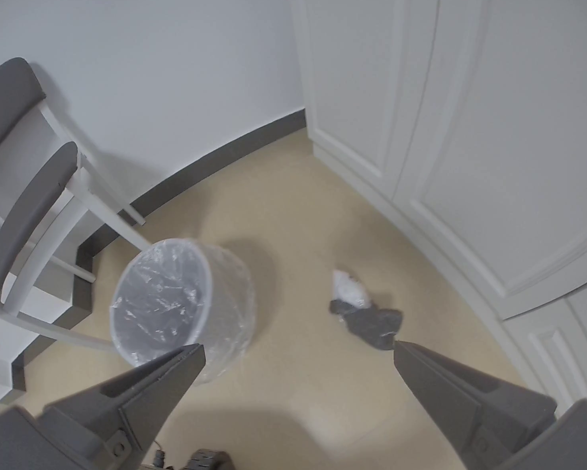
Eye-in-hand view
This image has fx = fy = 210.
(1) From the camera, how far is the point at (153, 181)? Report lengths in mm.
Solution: 708
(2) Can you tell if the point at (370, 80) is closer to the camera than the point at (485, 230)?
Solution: No.
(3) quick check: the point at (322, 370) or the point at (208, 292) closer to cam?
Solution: point at (208, 292)
